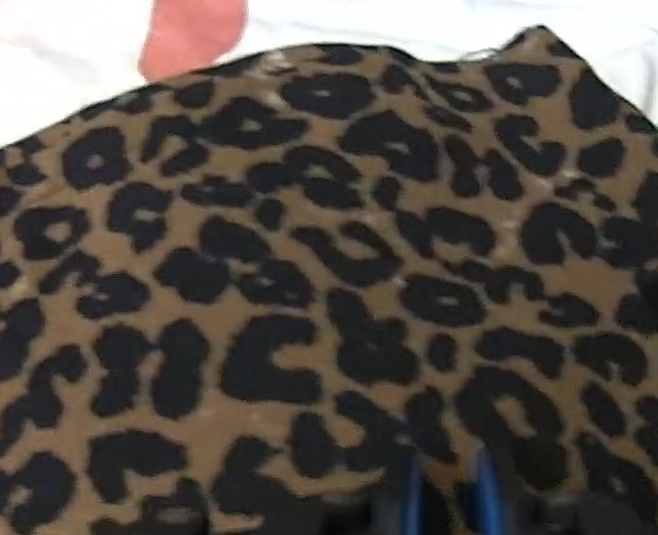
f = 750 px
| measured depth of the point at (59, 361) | 18.4 centimeters |
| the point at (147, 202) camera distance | 21.2 centimeters |
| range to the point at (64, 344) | 18.7 centimeters |
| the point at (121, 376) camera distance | 18.1 centimeters |
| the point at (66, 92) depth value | 30.7 centimeters |
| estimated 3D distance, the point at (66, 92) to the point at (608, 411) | 25.3 centimeters |
